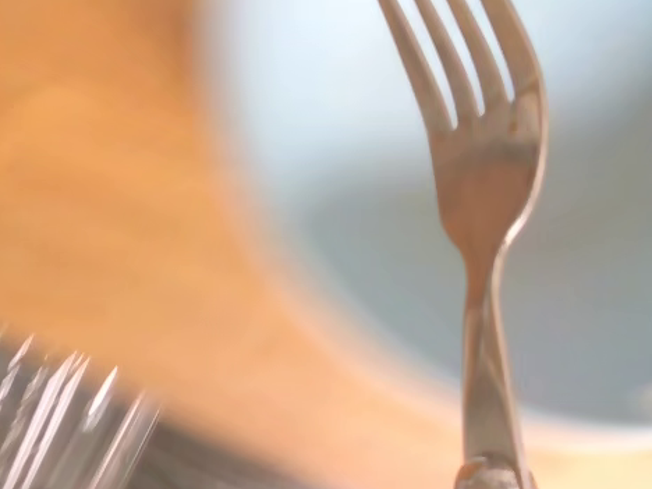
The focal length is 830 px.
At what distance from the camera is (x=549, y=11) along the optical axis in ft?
0.967

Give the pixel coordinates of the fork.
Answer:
(479, 209)

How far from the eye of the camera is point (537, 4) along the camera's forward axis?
0.964ft

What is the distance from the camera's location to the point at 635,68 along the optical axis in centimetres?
29.7

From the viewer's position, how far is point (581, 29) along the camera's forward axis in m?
0.297

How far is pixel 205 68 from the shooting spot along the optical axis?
0.304 m

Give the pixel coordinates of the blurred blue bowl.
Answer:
(616, 280)

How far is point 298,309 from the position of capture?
1.038ft

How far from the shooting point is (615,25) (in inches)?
11.67
